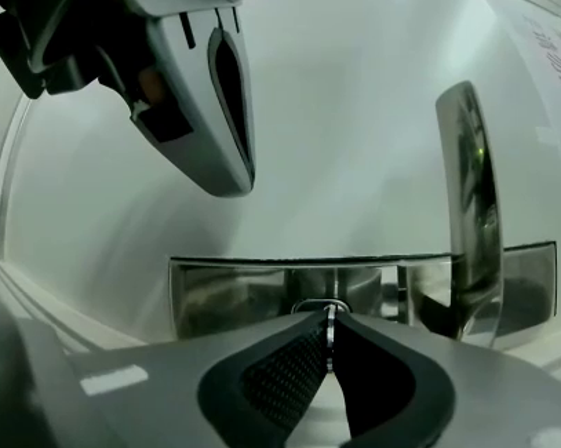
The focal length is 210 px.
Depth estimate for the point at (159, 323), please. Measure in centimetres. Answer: Roughly 18.3 centimetres.
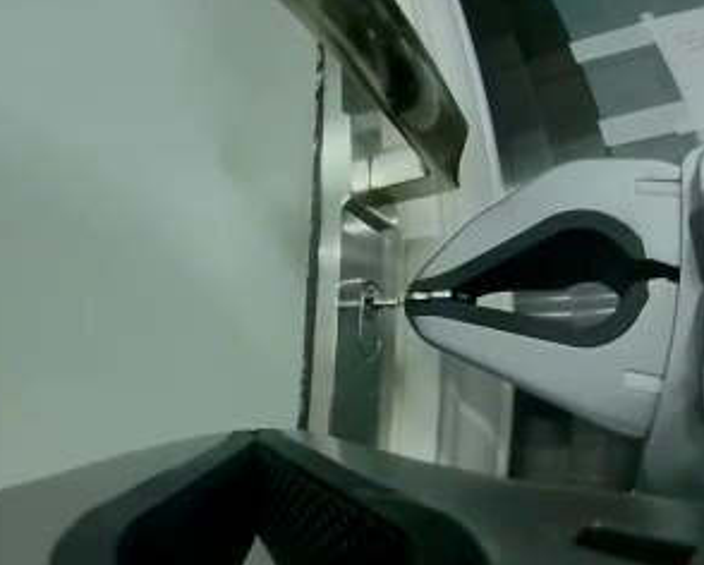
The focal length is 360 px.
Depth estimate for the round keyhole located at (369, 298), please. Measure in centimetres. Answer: Roughly 19.0 centimetres.
